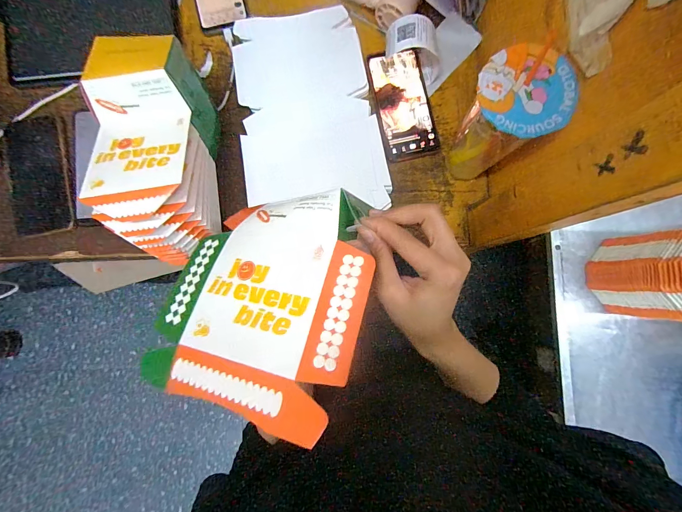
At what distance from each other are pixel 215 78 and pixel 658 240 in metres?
0.646

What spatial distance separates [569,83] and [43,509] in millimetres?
1929

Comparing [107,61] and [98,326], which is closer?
[107,61]

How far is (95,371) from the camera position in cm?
125.7

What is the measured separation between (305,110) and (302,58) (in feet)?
0.251

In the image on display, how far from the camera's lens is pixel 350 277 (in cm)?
24.0

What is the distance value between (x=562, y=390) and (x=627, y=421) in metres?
0.096

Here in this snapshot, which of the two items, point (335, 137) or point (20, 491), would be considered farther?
point (20, 491)

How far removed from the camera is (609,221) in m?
0.489

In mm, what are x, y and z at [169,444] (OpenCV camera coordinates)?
(-649, 712, 1215)

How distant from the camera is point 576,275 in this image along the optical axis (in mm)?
477

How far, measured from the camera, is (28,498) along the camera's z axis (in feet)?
3.840

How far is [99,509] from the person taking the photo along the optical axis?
1.165 metres

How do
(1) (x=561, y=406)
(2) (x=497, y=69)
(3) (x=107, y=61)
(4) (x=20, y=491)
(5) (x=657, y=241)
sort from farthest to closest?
(4) (x=20, y=491) > (1) (x=561, y=406) > (5) (x=657, y=241) > (3) (x=107, y=61) > (2) (x=497, y=69)

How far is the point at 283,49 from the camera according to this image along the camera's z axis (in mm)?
478

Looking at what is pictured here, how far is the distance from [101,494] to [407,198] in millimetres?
1555

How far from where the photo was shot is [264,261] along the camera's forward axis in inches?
10.51

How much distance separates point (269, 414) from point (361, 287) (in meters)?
0.106

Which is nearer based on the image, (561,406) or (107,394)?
(561,406)

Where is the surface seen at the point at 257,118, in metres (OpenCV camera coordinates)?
(-0.123, -0.201, 0.472)

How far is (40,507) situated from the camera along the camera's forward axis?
1.183 metres

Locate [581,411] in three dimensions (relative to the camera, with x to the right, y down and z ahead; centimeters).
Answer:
(33.8, 21.9, 45.3)

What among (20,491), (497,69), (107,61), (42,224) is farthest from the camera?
(20,491)
